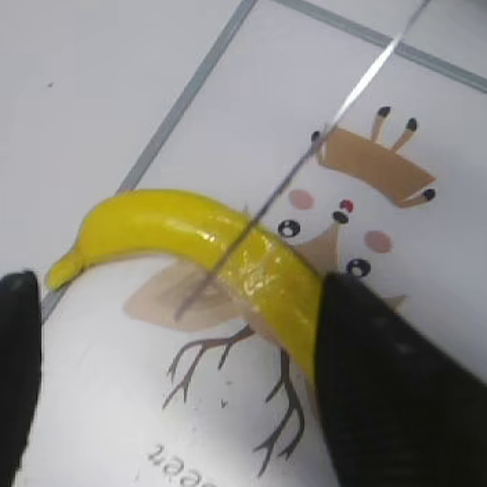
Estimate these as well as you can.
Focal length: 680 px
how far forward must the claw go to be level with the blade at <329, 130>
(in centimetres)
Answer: 23.1 centimetres along the approach axis.
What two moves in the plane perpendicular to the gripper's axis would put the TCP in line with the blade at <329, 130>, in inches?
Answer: It's 3.2 inches to the right and 1.7 inches down in the gripper's frame.
